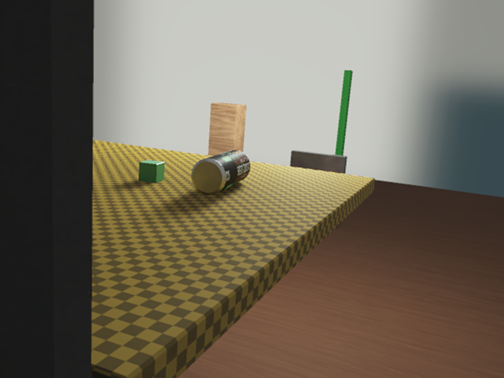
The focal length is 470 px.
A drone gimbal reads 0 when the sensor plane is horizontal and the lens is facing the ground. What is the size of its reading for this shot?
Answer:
79 deg
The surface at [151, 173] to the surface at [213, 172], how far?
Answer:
12 centimeters
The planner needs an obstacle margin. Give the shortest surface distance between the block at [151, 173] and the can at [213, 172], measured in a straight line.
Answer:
7 centimeters
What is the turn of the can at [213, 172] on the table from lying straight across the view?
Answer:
74 deg
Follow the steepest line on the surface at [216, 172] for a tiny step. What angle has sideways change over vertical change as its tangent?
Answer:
1 deg
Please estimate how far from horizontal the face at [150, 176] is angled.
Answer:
90 deg
